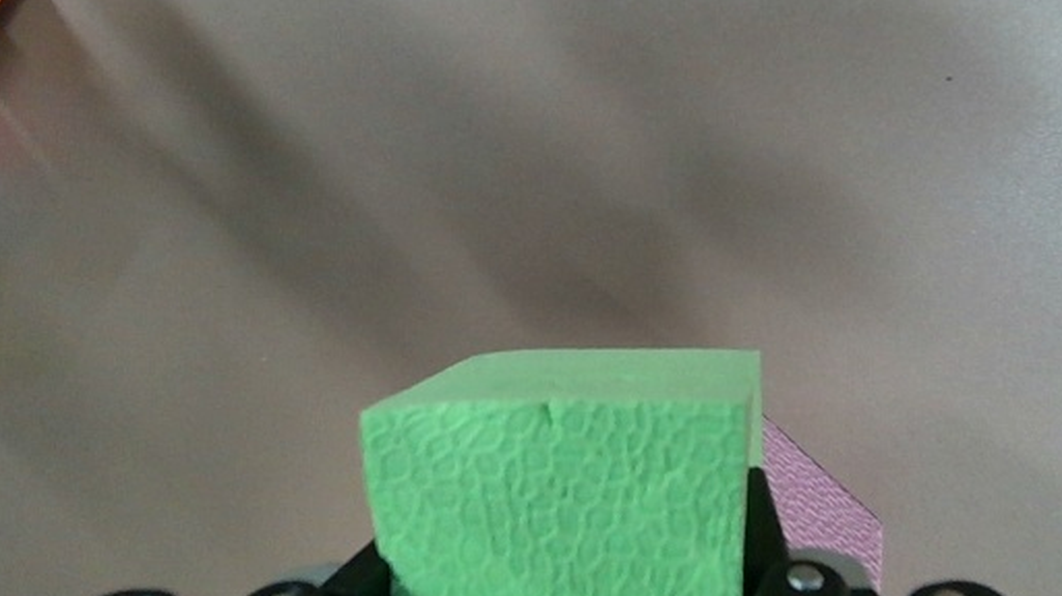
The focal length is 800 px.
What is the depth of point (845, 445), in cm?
26.9
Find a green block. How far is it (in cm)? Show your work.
Position in the image: (557, 489)
Endpoints: (375, 527), (742, 527)
Apparent size = 742 - 375 = 367 px
Real size ≈ 5.5 cm
Depth = focal length · real size / apparent size = 800 · 5.5 / 367 = 12.0 cm
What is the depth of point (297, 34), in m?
0.311
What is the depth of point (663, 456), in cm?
11.4
